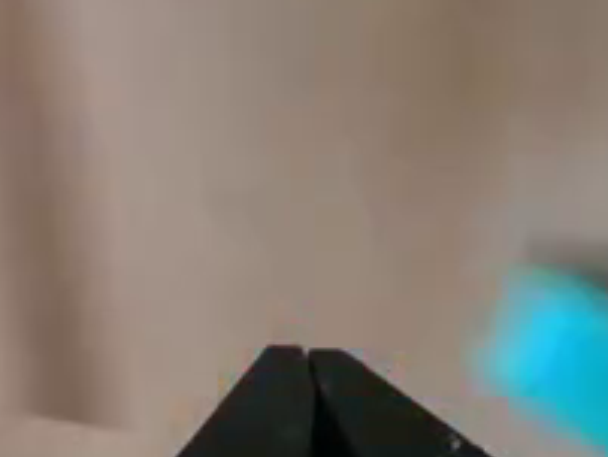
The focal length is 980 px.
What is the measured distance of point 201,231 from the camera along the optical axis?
0.473 ft

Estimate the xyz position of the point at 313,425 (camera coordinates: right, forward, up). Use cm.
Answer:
(0.1, 8.5, -1.7)

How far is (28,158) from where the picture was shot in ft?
0.48

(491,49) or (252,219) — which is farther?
(252,219)

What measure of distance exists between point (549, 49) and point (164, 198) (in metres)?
0.06

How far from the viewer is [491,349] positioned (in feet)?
0.47

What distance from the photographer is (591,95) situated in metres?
0.12

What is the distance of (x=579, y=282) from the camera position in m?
0.13

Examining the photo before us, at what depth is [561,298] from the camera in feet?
0.43

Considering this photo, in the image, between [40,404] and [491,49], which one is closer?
[491,49]

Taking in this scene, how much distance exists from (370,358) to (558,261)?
0.03 m

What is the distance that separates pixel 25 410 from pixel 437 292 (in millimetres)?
81

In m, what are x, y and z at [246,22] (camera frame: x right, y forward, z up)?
(-0.008, 0.126, 0.026)

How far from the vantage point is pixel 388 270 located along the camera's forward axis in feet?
0.46

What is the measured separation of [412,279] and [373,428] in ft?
0.19

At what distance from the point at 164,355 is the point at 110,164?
0.04 meters

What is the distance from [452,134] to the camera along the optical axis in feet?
0.42

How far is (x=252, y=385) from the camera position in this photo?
0.09 metres

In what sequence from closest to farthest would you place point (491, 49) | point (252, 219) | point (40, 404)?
point (491, 49), point (252, 219), point (40, 404)

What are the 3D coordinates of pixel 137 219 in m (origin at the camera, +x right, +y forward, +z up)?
(-0.025, 0.146, 0.001)

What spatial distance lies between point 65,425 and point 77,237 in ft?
0.14

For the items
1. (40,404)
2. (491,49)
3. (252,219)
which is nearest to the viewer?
(491,49)
